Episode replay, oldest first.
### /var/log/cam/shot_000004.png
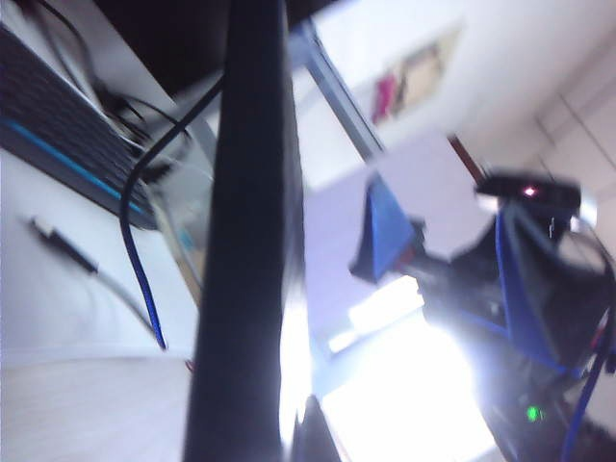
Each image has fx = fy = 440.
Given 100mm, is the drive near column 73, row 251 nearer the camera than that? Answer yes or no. no
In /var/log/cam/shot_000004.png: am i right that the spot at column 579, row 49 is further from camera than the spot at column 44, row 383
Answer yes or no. yes
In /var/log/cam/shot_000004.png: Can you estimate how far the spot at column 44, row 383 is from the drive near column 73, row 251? approx. 96mm
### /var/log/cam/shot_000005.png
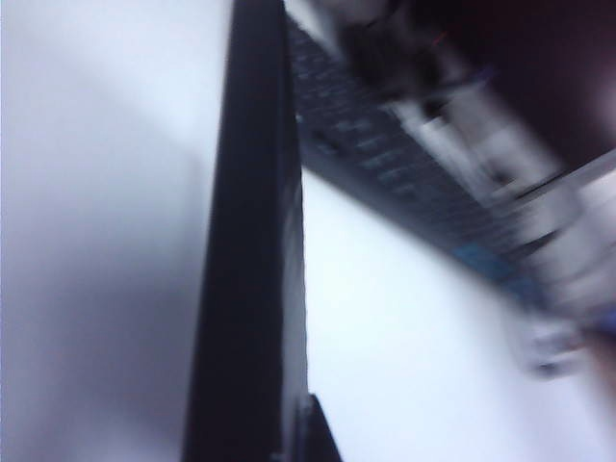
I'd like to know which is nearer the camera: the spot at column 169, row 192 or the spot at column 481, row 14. the spot at column 169, row 192
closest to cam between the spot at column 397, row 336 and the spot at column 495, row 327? the spot at column 397, row 336
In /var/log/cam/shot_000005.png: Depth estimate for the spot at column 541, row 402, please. approx. 370mm
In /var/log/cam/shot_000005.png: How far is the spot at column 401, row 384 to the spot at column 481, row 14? approx. 342mm
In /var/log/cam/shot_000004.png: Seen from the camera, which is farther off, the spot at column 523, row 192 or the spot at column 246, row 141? the spot at column 523, row 192
